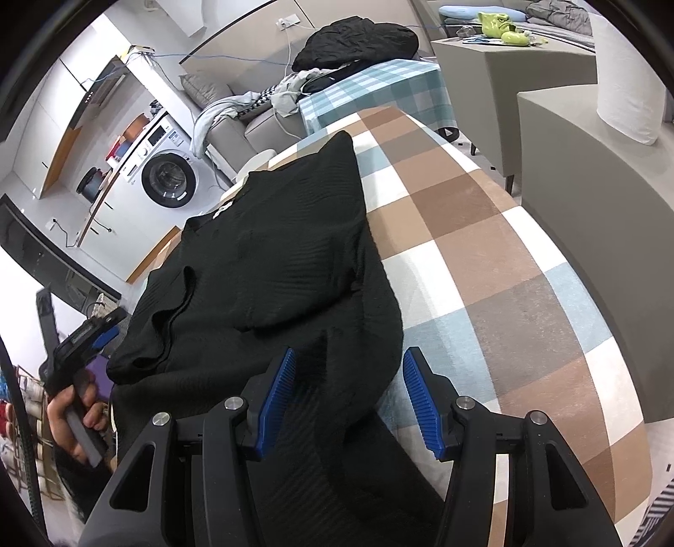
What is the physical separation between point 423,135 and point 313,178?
0.530ft

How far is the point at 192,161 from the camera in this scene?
1.485 metres

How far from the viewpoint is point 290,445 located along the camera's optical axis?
0.150 m

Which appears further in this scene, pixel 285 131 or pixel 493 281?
pixel 285 131

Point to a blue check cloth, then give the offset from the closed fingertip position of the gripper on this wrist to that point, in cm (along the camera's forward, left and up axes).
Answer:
(379, 95), offset (65.7, -12.7, 79.0)

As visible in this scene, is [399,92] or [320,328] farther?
[399,92]

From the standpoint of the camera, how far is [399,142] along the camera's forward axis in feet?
1.004

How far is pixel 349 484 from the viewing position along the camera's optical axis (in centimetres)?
12.4

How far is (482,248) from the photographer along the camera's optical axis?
18.3cm

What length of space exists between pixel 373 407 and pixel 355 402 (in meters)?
0.011

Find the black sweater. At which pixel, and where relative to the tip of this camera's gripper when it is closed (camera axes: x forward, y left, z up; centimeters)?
[270,269], offset (12.2, 7.8, 5.7)

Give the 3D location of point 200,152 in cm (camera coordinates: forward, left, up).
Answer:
(129.9, 94.3, 88.8)

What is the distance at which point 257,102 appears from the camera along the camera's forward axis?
1306 mm

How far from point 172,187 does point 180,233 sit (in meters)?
1.608

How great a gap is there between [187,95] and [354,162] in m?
1.941

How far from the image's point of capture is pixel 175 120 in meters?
1.257

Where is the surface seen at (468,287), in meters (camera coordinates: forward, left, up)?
(0.174, -0.088, 0.002)

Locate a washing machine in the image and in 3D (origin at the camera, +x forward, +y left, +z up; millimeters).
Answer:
(169, 182), at (1577, 1408, 860)

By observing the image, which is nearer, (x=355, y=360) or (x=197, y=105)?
(x=355, y=360)

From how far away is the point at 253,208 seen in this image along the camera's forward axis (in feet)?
1.180
